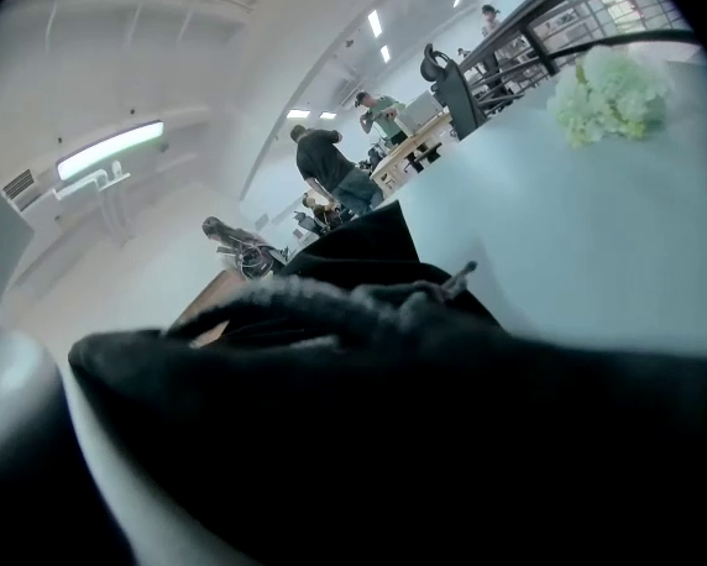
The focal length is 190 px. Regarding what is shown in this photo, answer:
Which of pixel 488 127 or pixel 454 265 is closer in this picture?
pixel 454 265

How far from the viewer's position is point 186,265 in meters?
2.149

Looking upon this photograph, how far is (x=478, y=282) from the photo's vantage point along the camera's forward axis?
165 mm

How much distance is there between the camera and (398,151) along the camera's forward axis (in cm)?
151.6

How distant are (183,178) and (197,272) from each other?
5.892 ft

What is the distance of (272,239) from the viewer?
10.867 ft

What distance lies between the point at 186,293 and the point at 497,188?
3176 millimetres

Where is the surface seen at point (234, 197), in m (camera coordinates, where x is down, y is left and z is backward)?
(-1.519, 2.130, -2.759)

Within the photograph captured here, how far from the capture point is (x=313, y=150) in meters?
1.685

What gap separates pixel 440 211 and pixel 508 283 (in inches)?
8.06

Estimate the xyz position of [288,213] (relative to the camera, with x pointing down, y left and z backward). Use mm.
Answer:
(-1527, 1418, -3774)

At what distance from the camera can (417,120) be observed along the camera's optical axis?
1365mm

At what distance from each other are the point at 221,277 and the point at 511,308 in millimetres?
3217

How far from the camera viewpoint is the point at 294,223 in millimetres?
3842

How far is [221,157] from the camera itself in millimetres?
2228

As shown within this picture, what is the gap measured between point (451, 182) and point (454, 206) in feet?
0.349

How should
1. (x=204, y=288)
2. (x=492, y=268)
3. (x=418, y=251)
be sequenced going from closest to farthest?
(x=492, y=268), (x=418, y=251), (x=204, y=288)

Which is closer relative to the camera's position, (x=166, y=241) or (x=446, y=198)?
(x=446, y=198)

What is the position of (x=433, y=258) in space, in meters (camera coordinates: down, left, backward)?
(-0.031, -0.108, -0.243)

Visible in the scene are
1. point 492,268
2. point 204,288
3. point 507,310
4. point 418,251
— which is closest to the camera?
point 507,310

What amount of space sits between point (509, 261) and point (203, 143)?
13.017ft

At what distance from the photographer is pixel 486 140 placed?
320mm

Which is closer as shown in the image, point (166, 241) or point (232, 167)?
point (166, 241)
